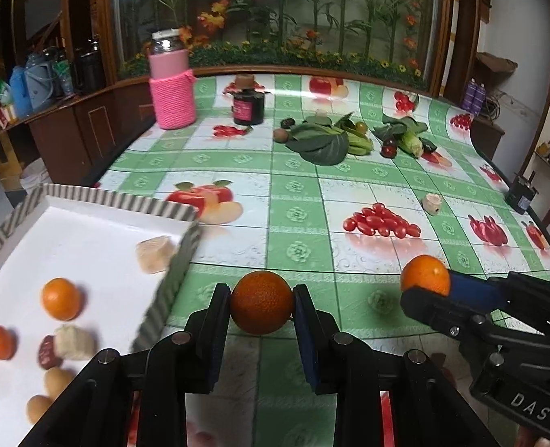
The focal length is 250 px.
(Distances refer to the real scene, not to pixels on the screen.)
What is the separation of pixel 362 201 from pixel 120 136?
142.1 centimetres

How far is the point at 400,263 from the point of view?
0.708ft

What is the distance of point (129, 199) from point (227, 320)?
0.165m

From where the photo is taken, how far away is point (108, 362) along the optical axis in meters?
0.056

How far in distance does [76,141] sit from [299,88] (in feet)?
4.099

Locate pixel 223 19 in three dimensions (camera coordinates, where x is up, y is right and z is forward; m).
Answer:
(0.964, -0.221, 0.866)

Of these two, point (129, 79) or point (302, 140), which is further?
point (129, 79)

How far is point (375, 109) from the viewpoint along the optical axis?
1.670 ft

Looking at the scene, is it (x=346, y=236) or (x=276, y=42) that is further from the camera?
(x=276, y=42)

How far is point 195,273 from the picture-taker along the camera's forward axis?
0.643ft

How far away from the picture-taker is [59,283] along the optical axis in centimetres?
13.1

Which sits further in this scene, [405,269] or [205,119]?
[205,119]

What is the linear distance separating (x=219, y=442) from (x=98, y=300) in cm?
14.1

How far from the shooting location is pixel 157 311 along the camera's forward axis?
5.54 inches

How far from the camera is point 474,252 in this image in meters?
0.233

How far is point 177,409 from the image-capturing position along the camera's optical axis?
0.046 m

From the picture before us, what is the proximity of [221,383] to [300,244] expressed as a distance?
0.137m

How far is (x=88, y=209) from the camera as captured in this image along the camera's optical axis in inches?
8.36

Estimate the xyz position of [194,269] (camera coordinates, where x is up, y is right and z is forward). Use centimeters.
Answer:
(-3.8, -6.7, 19.9)

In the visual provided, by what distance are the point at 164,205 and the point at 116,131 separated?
1.345 metres

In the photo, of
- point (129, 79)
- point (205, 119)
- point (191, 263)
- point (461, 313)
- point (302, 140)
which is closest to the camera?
point (461, 313)

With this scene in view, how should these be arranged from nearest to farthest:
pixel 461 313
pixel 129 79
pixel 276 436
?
pixel 461 313 → pixel 276 436 → pixel 129 79

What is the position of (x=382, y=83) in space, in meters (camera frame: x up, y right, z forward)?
(0.729, 0.565, 1.064)
